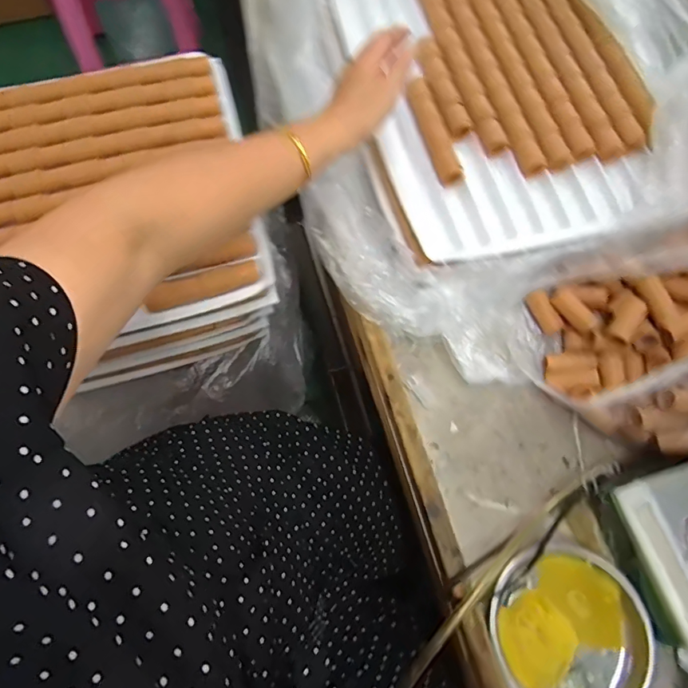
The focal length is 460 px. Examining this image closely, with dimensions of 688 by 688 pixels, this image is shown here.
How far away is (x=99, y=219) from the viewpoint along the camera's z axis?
0.284 metres

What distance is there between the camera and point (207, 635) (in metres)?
0.209

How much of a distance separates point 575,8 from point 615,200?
0.252 m

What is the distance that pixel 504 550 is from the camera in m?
0.414

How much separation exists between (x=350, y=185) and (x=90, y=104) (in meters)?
0.307

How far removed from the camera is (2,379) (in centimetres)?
18.1

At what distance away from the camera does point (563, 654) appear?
0.415 metres

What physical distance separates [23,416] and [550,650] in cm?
44.6

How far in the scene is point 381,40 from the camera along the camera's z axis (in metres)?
0.419

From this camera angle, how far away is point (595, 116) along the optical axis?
1.674 feet

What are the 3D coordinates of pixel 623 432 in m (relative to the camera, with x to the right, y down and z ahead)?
(0.268, 0.084, 0.471)

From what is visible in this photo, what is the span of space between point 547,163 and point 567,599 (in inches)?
16.38

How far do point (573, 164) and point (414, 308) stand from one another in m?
0.247

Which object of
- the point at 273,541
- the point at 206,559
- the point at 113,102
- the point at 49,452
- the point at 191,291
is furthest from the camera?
the point at 113,102

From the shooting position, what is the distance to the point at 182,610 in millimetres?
201

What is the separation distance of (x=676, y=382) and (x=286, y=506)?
1.240 feet

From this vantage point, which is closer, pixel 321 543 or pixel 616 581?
pixel 616 581

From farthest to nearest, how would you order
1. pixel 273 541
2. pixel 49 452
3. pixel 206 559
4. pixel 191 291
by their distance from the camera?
pixel 191 291 → pixel 273 541 → pixel 206 559 → pixel 49 452

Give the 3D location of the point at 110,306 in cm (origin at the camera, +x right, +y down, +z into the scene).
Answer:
(-14.5, -2.4, 27.8)

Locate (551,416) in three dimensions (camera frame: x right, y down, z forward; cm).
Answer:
(20.9, 7.2, 49.0)

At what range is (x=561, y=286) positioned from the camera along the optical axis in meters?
0.488

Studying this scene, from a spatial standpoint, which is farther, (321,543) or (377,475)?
(377,475)

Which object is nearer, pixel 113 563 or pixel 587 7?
pixel 113 563
